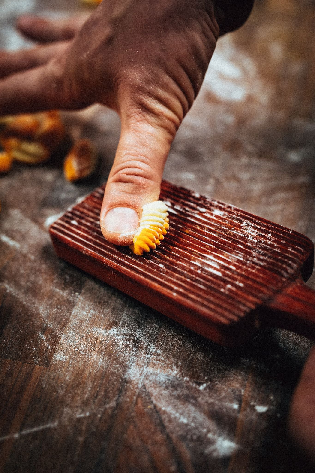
The ridged pasta shape seen at 150,228 lies at roughly 0.208 m from the camera.
The 3D distance between the point at 151,349 and the ridged pasta shape seen at 150,228 comes to 0.052 m.
By my estimate, the point at 290,362 is 0.204 m from the camera.
The Euclidean distance from the point at 127,304 to the point at 252,262 measures 0.060 m.
In camera coordinates, the point at 127,304 has a depth of 0.223 m.
The camera depth at the point at 151,349 is 0.209 m.
